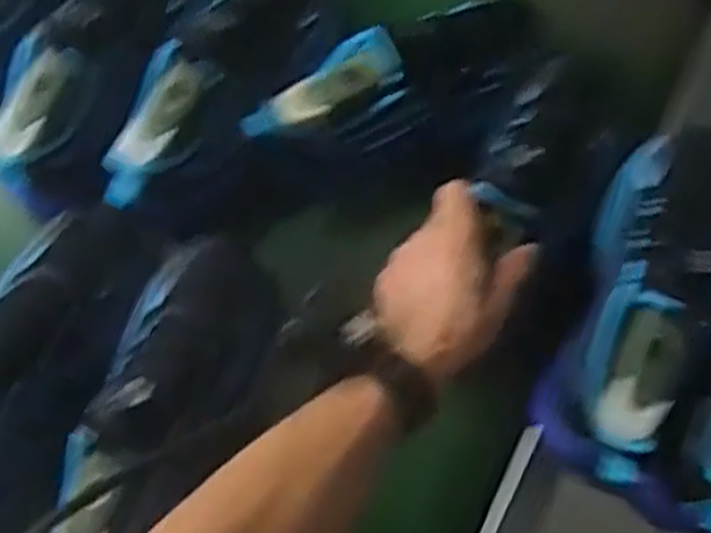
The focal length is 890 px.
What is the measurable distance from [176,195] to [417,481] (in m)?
0.27

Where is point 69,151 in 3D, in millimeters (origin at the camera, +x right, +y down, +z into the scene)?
(-214, -86, 655)

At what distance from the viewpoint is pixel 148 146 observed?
636 mm

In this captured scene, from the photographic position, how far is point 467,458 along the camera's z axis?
651 mm

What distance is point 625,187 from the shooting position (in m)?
0.68

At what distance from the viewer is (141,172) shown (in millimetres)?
636

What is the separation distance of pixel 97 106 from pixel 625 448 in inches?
17.24

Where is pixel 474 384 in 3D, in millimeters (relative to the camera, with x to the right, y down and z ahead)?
(86, 85, 652)

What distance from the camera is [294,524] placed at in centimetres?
41.6

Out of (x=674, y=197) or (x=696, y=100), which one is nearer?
(x=674, y=197)

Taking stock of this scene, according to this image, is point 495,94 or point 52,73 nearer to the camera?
point 52,73

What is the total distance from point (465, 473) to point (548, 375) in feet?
0.32

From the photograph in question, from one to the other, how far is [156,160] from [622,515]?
16.56 inches

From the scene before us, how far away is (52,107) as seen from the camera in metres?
0.63

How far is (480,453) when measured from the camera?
0.66 metres

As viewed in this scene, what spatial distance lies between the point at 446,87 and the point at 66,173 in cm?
30.5

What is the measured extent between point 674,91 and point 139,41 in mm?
449

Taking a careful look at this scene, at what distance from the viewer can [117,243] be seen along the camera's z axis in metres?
0.65

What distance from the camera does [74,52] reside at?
0.62 metres

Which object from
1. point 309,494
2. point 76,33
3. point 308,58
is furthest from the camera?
point 308,58

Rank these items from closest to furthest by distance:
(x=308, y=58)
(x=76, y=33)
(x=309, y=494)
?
(x=309, y=494)
(x=76, y=33)
(x=308, y=58)

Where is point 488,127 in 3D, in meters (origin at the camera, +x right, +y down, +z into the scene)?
(0.110, -0.116, 0.733)
